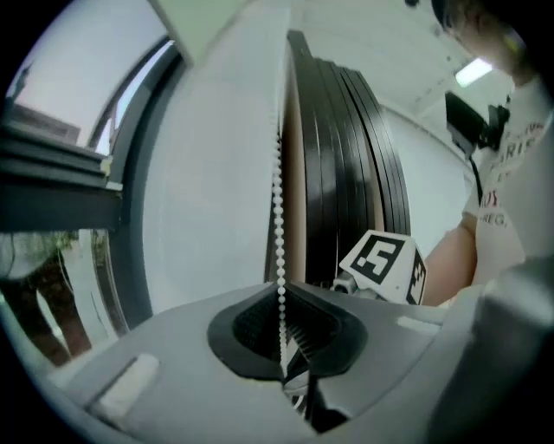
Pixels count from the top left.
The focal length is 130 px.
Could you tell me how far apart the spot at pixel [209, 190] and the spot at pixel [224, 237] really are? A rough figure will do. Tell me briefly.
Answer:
Approximately 10 centimetres.
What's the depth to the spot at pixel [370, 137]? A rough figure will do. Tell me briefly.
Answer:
35 centimetres.
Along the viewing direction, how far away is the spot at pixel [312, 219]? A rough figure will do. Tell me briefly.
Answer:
Estimated at 23 centimetres.
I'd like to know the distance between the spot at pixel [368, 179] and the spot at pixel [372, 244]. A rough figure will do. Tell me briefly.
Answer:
Best guess: 32 centimetres.
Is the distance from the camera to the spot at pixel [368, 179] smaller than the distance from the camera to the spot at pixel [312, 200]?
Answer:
no
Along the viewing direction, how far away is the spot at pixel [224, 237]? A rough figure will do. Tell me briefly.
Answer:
Estimated at 26 centimetres.
